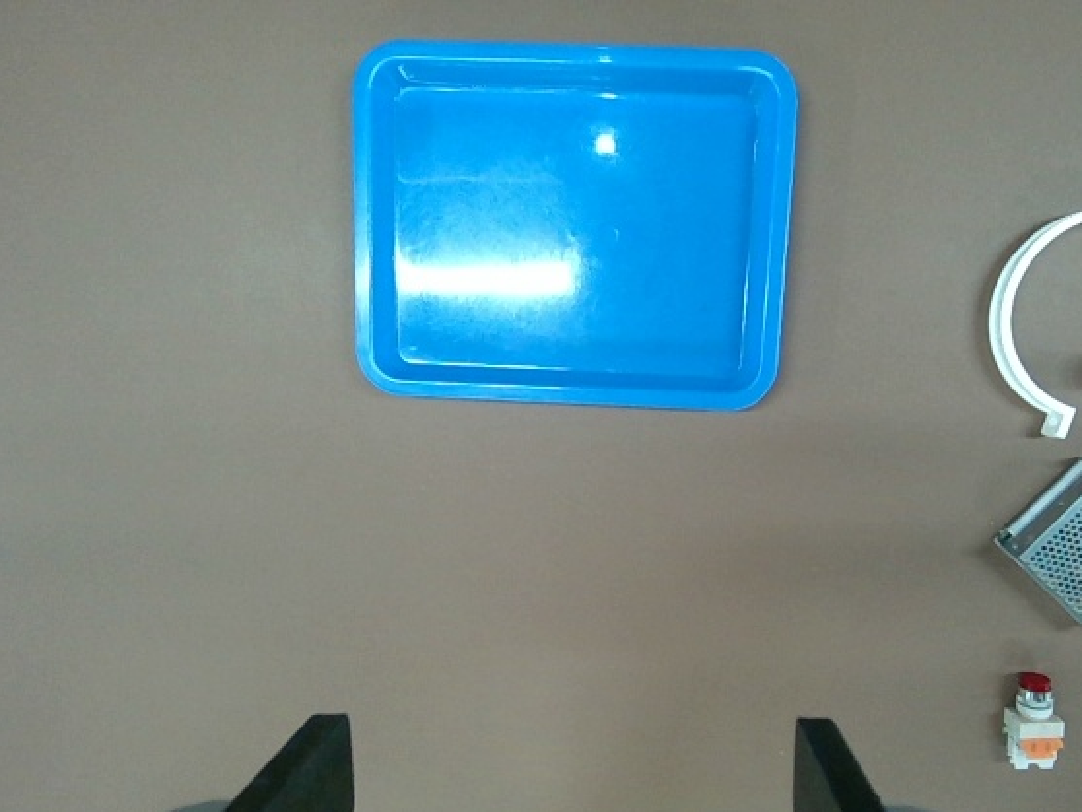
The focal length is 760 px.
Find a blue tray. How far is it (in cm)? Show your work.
Pixel: (572, 208)
Edge pixels: (356, 219), (787, 231)
Apparent size = √((787 − 356)² + (231 − 219)²) = 431 px
Physical size ≈ 33.2 cm
Depth = focal length × physical size ÷ apparent size = 760 × 33.2 ÷ 431 = 58.5 cm
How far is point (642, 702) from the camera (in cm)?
66.9
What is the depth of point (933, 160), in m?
0.582
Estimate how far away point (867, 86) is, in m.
0.574
